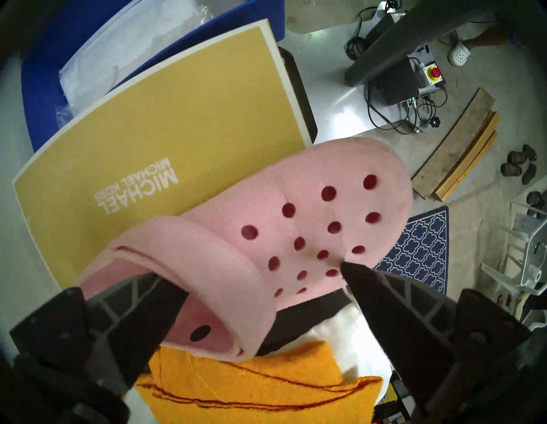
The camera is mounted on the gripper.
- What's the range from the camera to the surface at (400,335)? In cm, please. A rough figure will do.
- approximately 7 centimetres
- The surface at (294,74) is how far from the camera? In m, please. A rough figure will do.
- approximately 0.89 metres
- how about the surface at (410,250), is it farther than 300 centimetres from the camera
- no
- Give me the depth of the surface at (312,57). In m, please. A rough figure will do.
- approximately 0.91 metres
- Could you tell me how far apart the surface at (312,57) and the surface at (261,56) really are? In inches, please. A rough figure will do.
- approximately 40 inches
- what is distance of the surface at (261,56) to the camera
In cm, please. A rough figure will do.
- approximately 13 centimetres
